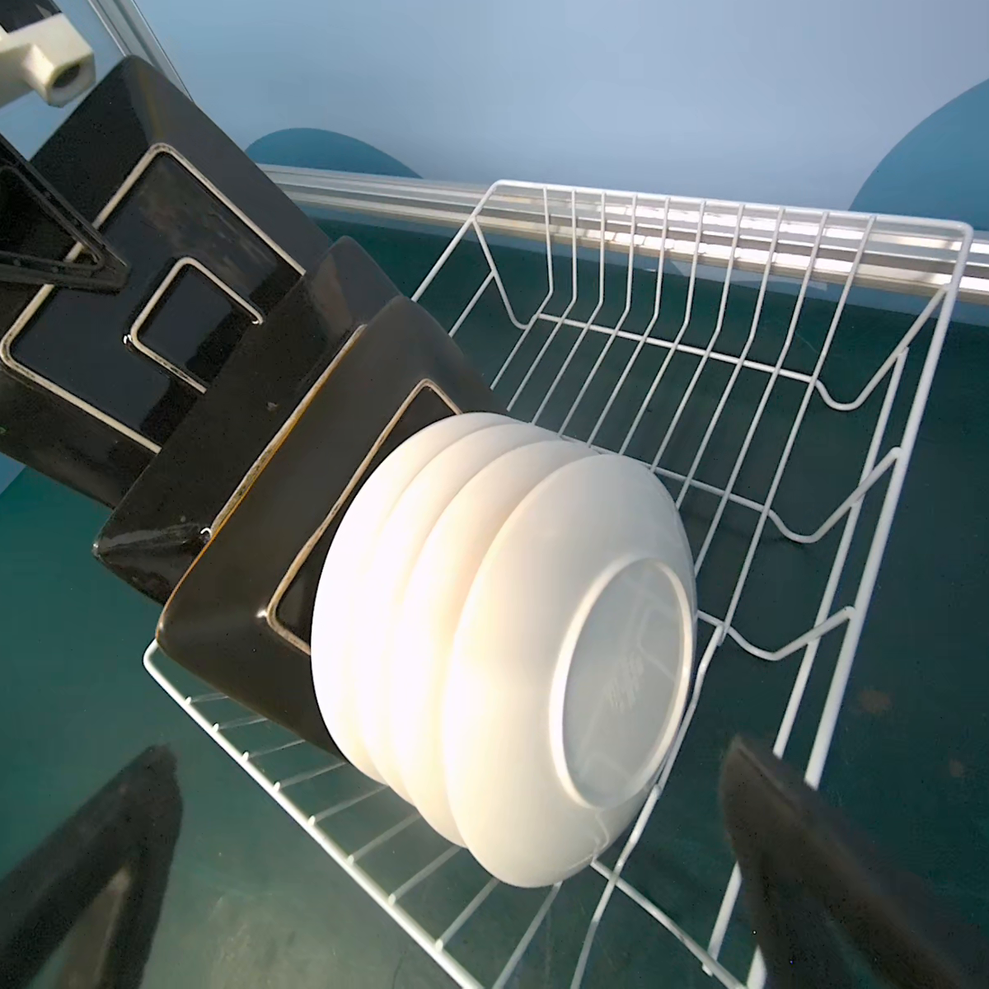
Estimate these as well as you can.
Q: in the gripper's own frame, how should the end effector translate to align with the black square plate at (167, 212)?
[A] right 14.3 cm / up 6.7 cm
[B] left 14.3 cm / down 6.7 cm
[C] right 14.3 cm / down 6.7 cm
[D] left 14.3 cm / up 6.7 cm
[D] left 14.3 cm / up 6.7 cm
From where this photo was taken, how far away is the black square plate at (167, 212)?
[A] 3.7 cm
[B] 14.6 cm
[C] 7.3 cm
[D] 29.1 cm
[D] 29.1 cm
